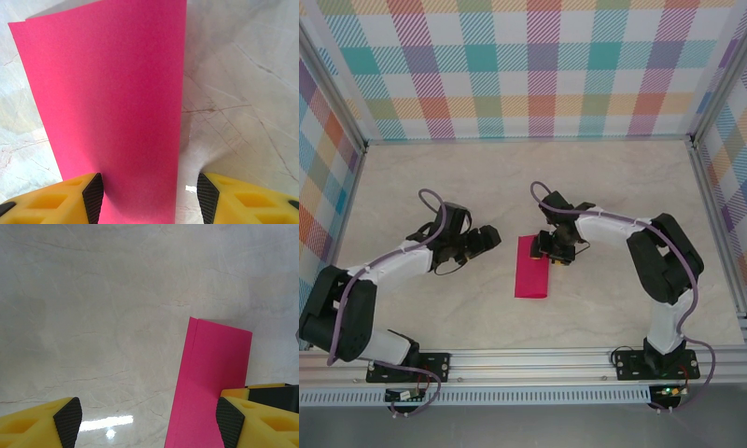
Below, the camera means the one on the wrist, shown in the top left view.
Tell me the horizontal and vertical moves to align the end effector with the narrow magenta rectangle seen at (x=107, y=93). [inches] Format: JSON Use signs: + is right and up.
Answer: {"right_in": -0.8, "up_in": 1.7}
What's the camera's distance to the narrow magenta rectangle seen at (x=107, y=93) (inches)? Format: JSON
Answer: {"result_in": 3.3}
